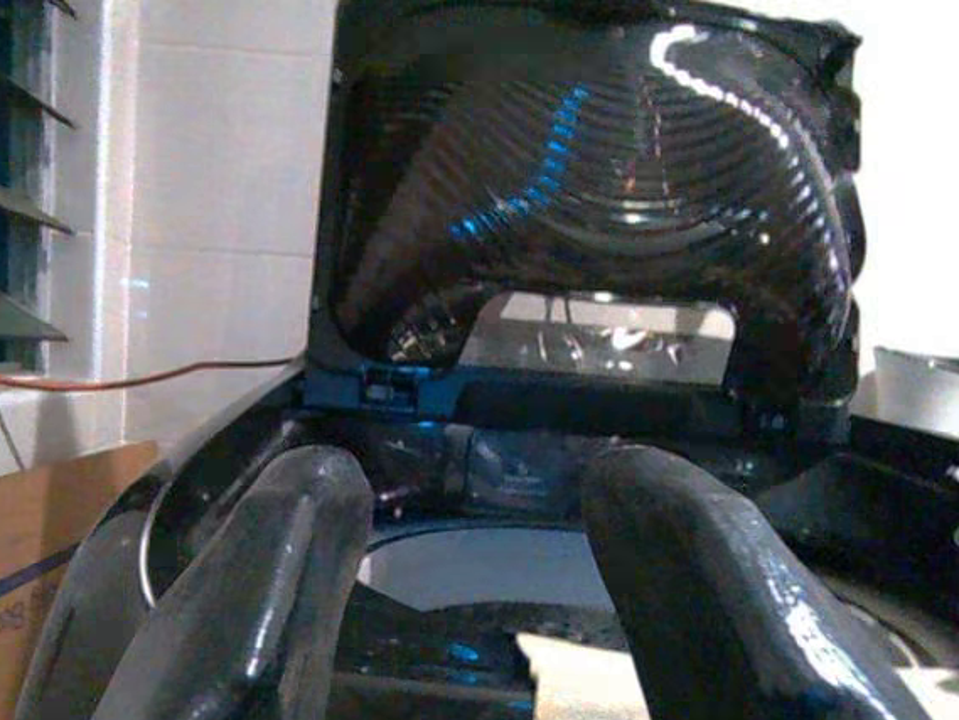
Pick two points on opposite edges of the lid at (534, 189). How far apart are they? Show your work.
Actual size ≈ 48.6 cm
Opposite edges: (326, 173), (858, 215)
Size in pixels = sqrt((858 - 326)^2 + (215 - 173)^2) = 534 px
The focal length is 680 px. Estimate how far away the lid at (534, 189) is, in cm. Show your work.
Distance = focal length * actual size / size in pixels = 680 * 48.6 / 534 = 61.9 cm
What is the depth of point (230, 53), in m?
1.03
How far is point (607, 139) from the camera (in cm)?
58.4
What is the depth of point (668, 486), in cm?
8.1
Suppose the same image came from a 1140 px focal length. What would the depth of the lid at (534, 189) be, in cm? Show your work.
Distance = focal length * actual size / size in pixels = 1140 * 48.6 / 534 = 103.8 cm
